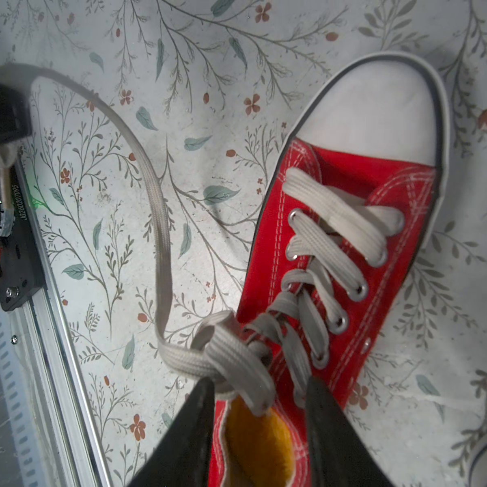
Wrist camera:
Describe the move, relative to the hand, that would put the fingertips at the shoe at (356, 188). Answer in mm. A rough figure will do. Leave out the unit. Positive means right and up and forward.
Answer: (+43, +50, +62)
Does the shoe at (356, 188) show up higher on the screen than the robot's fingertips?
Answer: yes
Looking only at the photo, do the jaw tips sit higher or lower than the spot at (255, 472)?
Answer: higher
